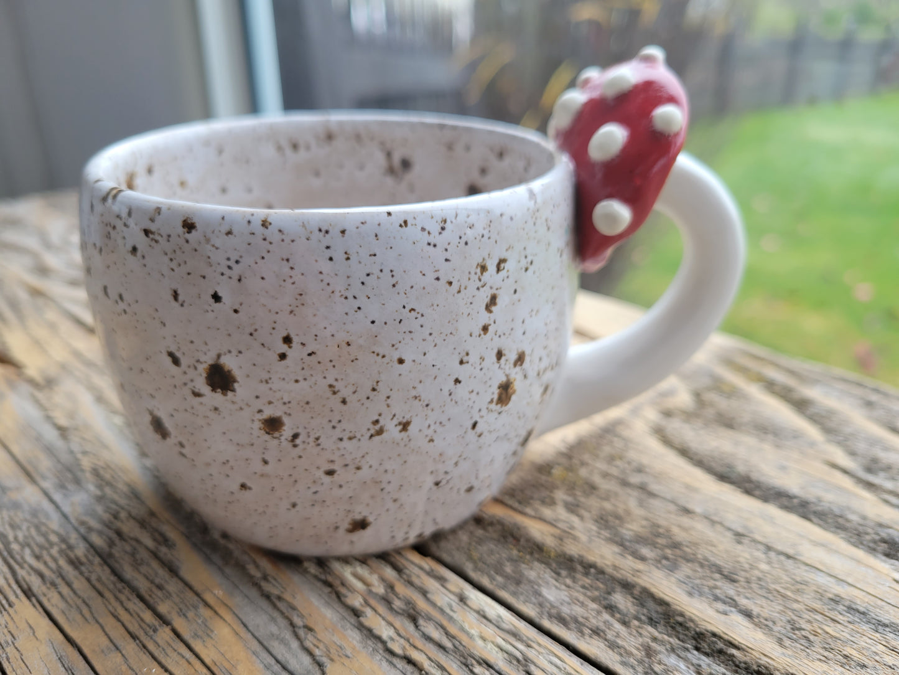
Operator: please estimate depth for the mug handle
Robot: 21.3cm, roughly.
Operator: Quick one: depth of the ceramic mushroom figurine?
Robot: Close to 18.7cm.
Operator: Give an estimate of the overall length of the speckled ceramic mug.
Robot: About 11.0cm, I think.
